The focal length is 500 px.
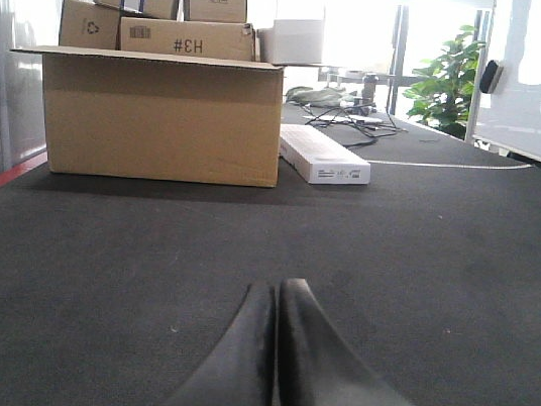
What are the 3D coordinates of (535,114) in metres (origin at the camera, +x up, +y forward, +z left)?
(0.261, 1.465, -0.780)

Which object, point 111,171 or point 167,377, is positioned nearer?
point 167,377

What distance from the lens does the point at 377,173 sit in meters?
1.20

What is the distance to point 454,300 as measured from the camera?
0.58 m

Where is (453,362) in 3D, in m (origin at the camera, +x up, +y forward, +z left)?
(-0.146, 0.463, -0.168)

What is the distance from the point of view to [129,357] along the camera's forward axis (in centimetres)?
43.9

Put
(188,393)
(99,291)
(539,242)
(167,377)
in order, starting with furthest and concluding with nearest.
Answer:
(539,242), (99,291), (167,377), (188,393)

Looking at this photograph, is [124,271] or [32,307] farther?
[124,271]

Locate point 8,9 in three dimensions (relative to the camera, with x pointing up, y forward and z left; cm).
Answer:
(40.0, 103.3, 54.0)

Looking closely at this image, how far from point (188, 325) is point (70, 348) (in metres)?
0.11

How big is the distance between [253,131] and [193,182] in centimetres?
16.0

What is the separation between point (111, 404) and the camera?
1.253 ft

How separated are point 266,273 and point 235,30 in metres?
0.52

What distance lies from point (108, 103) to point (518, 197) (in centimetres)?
86.3

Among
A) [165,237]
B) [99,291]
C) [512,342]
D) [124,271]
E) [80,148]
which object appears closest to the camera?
[512,342]

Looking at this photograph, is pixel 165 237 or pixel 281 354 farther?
pixel 165 237

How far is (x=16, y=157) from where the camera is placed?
1088mm

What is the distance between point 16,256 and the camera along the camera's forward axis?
622 mm

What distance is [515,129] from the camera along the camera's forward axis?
61.72 inches

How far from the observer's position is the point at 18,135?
43.12 inches

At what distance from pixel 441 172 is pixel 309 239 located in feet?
2.17

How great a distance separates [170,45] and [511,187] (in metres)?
0.82

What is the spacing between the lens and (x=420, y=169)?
1.29 meters
